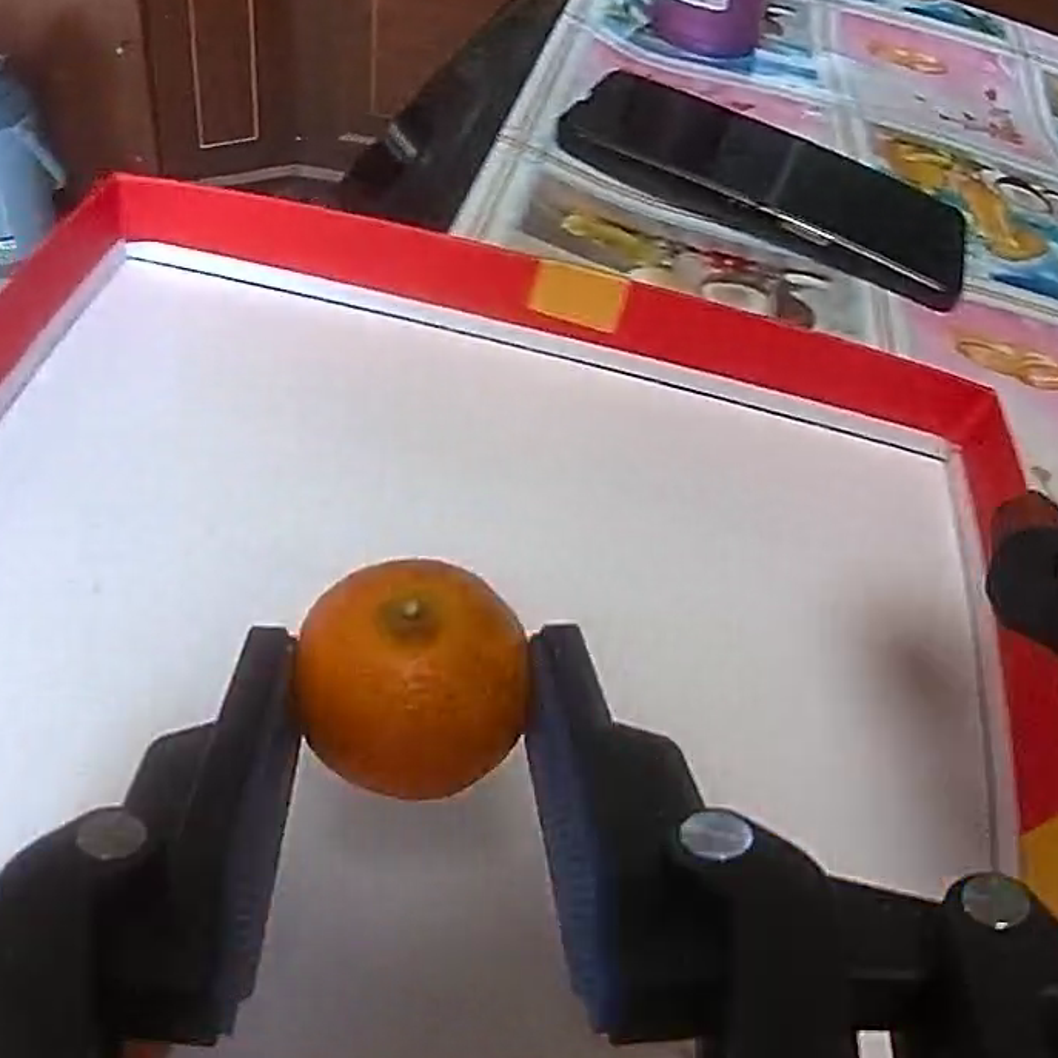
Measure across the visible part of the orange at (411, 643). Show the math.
True span ≈ 3.2 cm
Edge pixels: (411, 559), (411, 800)
Span in pixels = 800 - 559 = 241 px
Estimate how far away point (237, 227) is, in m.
0.261
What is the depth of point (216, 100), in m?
1.511
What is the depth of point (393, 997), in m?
0.139
